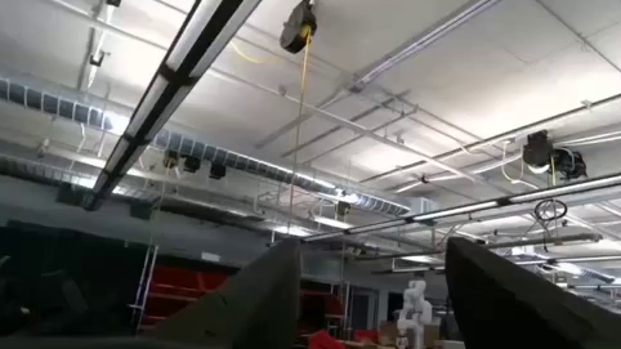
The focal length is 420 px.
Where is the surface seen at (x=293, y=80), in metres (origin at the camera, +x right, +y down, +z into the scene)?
(-0.118, -0.659, 2.947)

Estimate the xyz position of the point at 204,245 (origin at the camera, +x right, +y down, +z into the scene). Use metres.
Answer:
(-1.216, 0.819, 4.834)

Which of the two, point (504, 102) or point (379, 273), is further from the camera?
point (379, 273)

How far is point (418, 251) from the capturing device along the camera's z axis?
5.11 m

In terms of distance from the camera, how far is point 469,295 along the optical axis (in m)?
0.09

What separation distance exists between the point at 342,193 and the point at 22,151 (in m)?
3.25

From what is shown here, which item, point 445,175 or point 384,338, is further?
point 445,175

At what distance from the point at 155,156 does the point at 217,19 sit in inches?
112.14

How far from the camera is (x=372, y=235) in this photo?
5.19 m

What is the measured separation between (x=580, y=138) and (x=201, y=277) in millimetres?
3828

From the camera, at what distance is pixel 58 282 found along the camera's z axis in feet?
2.22

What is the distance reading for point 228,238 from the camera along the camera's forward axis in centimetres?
496.0

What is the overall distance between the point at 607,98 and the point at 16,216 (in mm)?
5384

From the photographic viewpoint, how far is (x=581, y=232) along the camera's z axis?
451.1 cm

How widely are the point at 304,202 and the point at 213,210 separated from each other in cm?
109.1

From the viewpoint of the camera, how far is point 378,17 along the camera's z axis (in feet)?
7.40

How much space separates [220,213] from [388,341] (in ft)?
8.06

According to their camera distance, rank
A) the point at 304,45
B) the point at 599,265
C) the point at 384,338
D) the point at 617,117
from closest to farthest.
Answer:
the point at 304,45 → the point at 617,117 → the point at 384,338 → the point at 599,265

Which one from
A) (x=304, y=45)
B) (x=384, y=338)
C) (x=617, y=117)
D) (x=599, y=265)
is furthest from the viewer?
(x=599, y=265)

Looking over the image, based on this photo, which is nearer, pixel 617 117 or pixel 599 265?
pixel 617 117

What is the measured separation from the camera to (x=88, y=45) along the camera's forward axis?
288.6 cm

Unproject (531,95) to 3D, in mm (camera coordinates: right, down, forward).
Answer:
(1515, -538, 2771)

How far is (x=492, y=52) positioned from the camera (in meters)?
2.39
